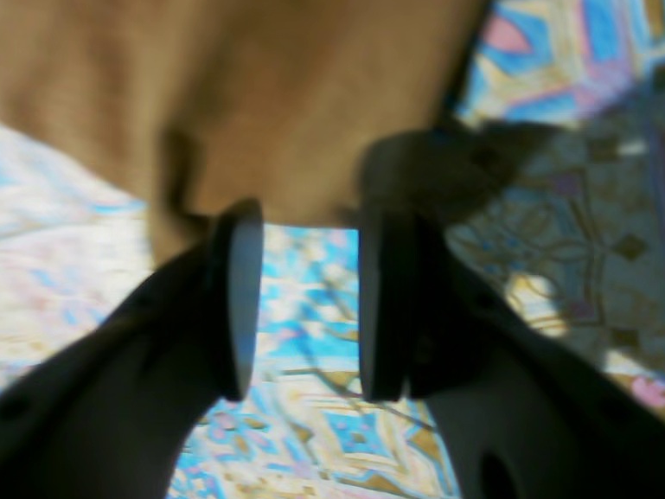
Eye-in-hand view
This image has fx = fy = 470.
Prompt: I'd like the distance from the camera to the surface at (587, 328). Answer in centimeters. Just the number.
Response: 16.0

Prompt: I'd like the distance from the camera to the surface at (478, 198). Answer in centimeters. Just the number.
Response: 15.6

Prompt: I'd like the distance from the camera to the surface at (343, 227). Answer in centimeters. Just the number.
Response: 18.2

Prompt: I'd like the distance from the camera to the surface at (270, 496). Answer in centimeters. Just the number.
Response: 31.4

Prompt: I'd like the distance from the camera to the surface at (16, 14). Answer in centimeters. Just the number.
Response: 20.6

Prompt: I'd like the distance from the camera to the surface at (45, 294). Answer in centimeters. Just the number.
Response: 31.5

